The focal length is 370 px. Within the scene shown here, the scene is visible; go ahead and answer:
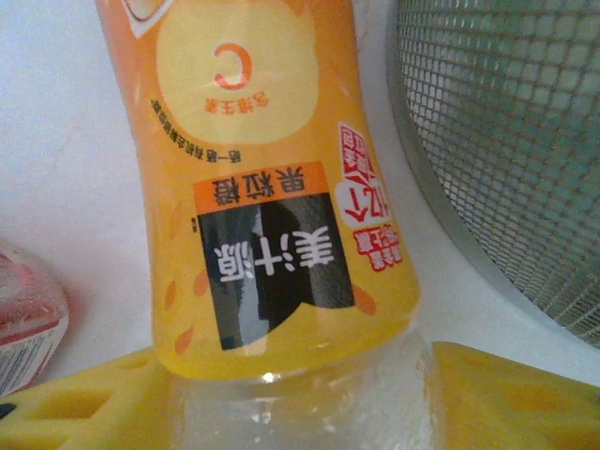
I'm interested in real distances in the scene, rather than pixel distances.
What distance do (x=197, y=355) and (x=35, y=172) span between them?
0.321ft

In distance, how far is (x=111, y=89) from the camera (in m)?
0.12

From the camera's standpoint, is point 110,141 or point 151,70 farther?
point 110,141

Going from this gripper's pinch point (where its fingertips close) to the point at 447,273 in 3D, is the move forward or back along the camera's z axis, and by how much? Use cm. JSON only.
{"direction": "forward", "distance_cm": 2.6}

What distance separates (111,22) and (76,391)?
0.07 meters

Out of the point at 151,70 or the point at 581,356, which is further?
the point at 581,356

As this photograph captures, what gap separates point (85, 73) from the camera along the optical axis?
0.12 meters

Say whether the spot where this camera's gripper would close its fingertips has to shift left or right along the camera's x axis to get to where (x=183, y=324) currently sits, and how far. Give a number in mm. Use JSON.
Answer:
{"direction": "left", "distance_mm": 22}

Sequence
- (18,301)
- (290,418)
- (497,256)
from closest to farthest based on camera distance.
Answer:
(290,418)
(18,301)
(497,256)

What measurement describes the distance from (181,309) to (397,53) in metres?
0.10

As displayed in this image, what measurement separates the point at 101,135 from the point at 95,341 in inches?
2.63

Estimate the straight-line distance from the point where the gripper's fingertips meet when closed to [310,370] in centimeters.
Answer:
3.5

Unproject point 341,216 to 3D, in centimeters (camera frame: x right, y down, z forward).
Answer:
(0.7, -0.1, 6.2)

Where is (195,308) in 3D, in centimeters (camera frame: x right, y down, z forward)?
(-1.8, 1.5, 6.4)

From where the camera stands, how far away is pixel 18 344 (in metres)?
0.09

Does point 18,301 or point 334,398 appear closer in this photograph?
point 334,398

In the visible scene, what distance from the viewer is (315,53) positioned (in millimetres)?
65

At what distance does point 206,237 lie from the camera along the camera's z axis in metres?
0.06

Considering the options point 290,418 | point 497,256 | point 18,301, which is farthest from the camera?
point 497,256

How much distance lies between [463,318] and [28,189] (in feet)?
0.48

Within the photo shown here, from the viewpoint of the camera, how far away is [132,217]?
0.12m

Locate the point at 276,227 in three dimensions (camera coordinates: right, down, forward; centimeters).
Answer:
(-0.4, 0.0, 6.0)

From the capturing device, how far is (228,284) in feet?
0.20

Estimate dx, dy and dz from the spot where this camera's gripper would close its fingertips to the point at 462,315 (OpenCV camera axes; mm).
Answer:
(51, -5, 26)

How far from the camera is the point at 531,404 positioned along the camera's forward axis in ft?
0.23

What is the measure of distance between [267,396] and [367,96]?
0.10 m

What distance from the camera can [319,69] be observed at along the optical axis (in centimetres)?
6.5
